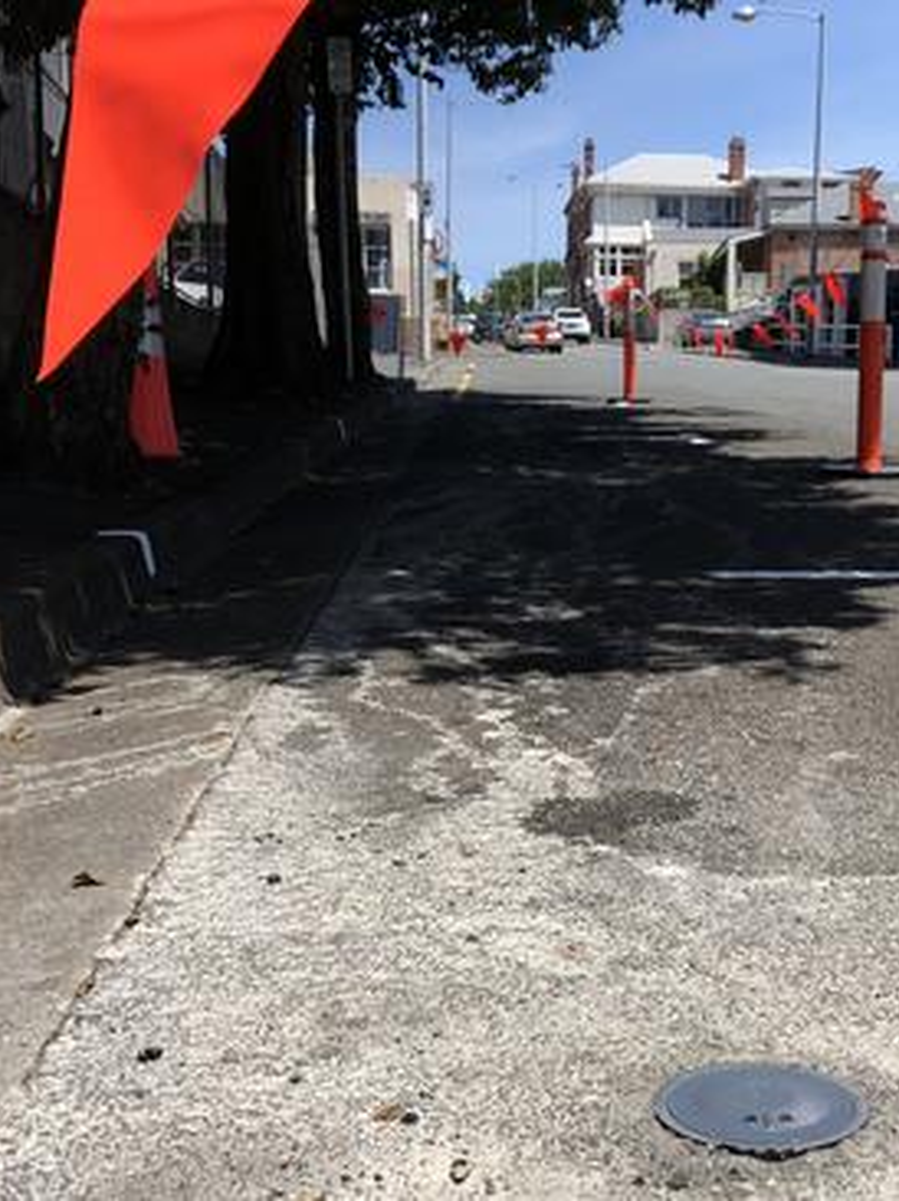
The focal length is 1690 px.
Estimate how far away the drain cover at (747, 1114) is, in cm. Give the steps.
Edge pixels: (654, 1108), (865, 1108)
True span: about 34.6 cm
Span in the image = 865 - 654 = 211 px
Depth = focal length * true span / span in the image = 1690 * 34.6 / 211 = 277.1 cm
